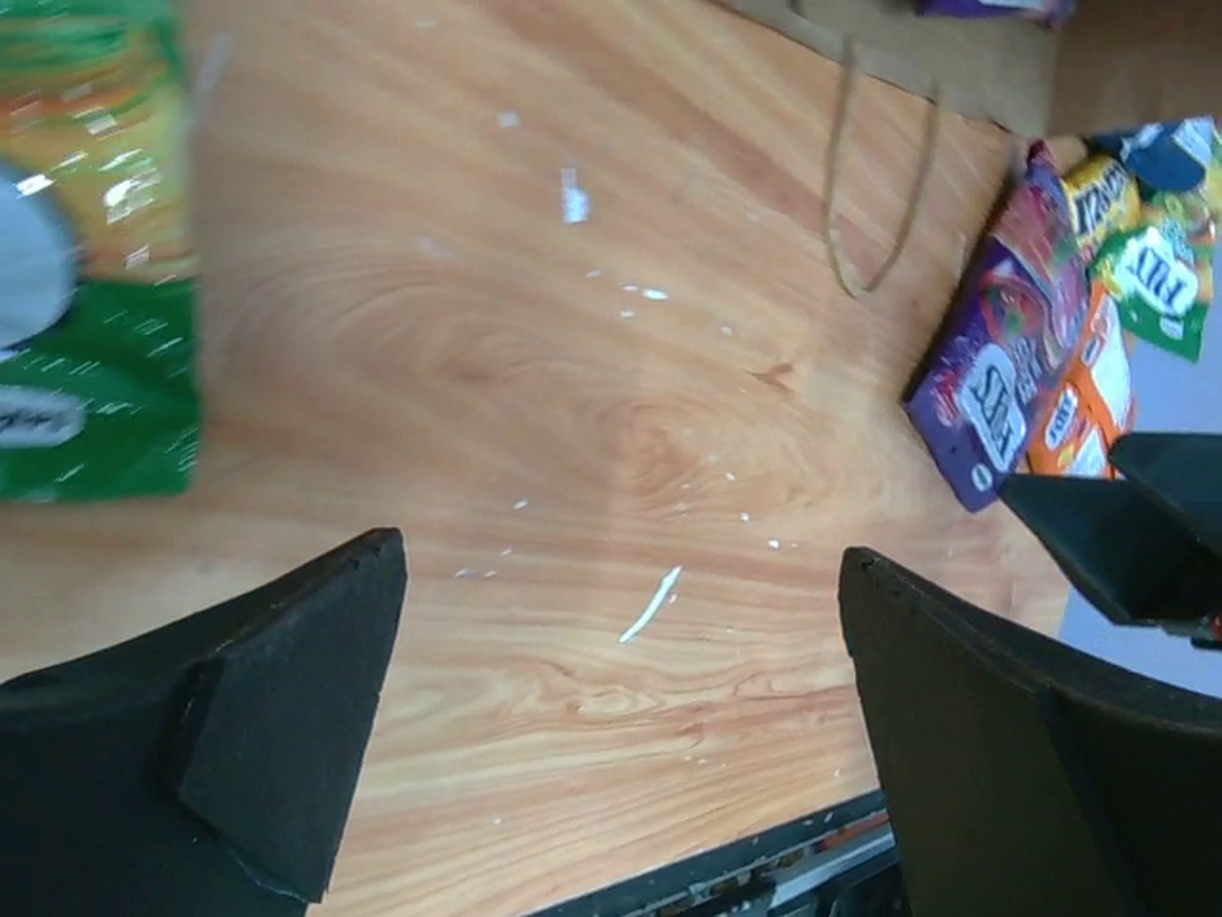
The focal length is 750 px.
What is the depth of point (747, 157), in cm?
25.4
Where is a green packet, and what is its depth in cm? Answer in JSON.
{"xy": [1148, 268], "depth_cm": 52.8}
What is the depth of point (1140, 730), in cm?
6.3
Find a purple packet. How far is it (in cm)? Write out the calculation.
Position in the image: (995, 367)
Edges: (942, 473), (1070, 211)
Size in the image = √((1070 − 942)² + (473 − 211)²) = 292 px
Actual size ≈ 15.5 cm
Distance from the camera = focal length × actual size / size in the image = 750 × 15.5 / 292 = 39.8 cm
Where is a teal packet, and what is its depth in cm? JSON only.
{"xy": [100, 400], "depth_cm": 13.5}
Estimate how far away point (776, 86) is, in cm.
25.7
